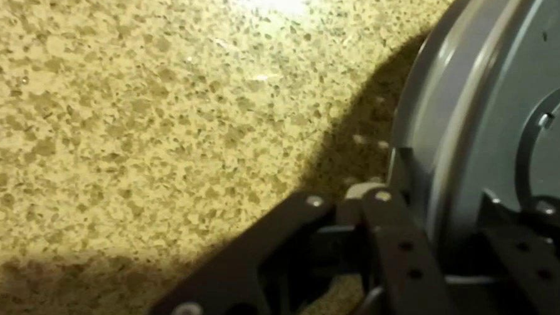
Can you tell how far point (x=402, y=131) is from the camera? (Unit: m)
It's about 0.14 metres away.
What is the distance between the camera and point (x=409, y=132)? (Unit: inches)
About 6 inches from the camera.
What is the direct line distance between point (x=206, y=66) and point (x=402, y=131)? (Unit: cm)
About 13 centimetres, straight-line.
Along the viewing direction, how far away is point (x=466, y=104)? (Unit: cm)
11 centimetres from the camera.
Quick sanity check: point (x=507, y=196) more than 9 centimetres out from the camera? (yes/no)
yes
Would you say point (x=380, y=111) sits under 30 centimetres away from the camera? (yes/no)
yes
